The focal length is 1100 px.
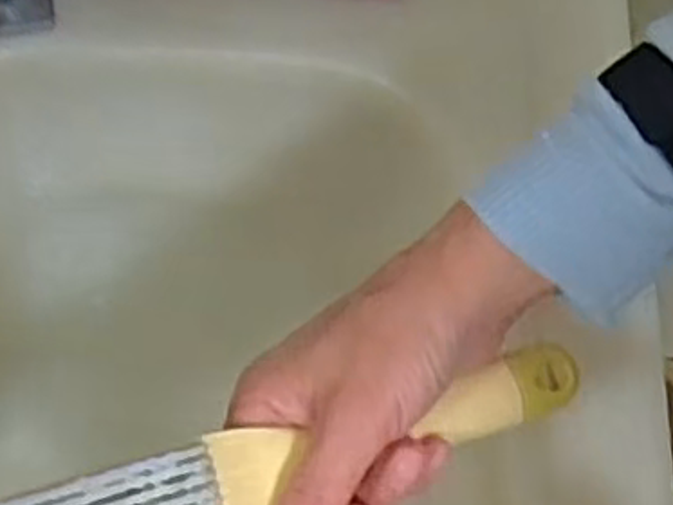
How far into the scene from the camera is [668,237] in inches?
14.42

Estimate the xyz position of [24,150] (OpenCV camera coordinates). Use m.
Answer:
(-0.168, -0.055, 0.591)

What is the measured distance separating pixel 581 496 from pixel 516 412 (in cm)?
8.8

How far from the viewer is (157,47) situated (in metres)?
0.57

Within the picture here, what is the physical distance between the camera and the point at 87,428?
558 mm

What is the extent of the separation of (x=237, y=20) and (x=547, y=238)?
26.6 cm

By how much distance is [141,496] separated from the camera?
349 millimetres

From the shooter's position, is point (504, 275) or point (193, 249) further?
point (193, 249)

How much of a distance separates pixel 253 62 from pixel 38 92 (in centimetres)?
11.5

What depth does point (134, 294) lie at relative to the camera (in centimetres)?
61.1

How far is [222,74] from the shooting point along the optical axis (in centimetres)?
57.8

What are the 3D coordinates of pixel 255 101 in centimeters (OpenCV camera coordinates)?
(-4.3, -8.0, 58.2)

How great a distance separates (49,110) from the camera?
0.58 metres

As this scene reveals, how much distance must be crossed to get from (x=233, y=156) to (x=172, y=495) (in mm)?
278

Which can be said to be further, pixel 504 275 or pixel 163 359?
pixel 163 359

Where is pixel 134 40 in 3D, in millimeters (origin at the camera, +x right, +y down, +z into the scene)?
(-106, -111, 570)

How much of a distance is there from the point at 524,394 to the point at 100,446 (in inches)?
9.50

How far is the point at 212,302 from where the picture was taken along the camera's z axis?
0.61m

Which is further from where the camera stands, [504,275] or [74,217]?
[74,217]

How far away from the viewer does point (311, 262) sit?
599 millimetres

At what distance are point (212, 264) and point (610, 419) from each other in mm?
238
